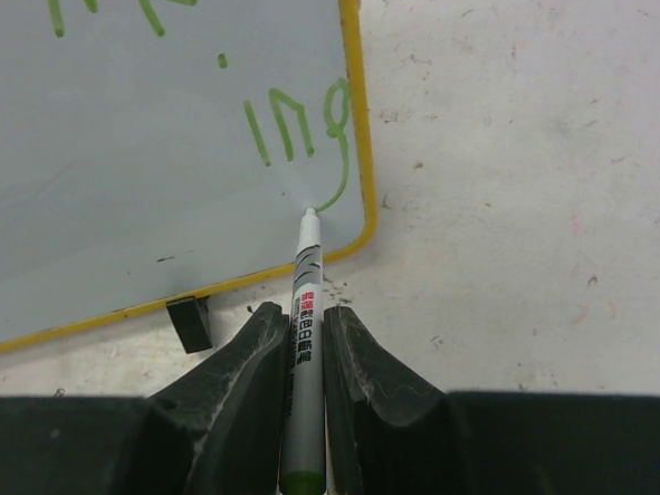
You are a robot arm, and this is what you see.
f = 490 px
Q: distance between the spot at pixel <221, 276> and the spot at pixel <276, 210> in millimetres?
45 millimetres

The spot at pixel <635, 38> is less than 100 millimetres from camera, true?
no

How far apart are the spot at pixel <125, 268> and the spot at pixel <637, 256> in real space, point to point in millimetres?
247 millimetres

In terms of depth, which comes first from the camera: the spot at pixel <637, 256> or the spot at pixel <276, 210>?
the spot at pixel <276, 210>

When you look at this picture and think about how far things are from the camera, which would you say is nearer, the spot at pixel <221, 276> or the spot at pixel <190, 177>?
the spot at pixel <190, 177>

